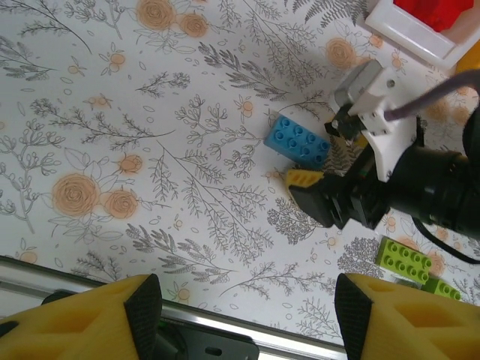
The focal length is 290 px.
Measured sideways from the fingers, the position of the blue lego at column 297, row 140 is 5 cm right.
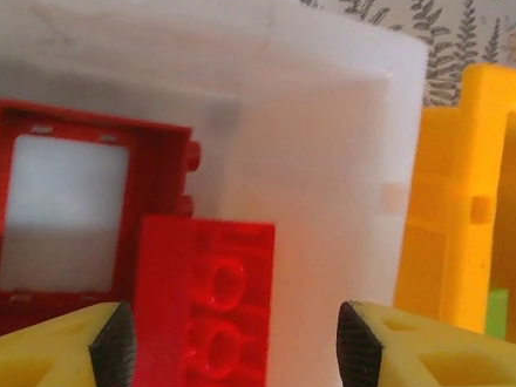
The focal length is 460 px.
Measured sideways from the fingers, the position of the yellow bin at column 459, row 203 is 5 cm right.
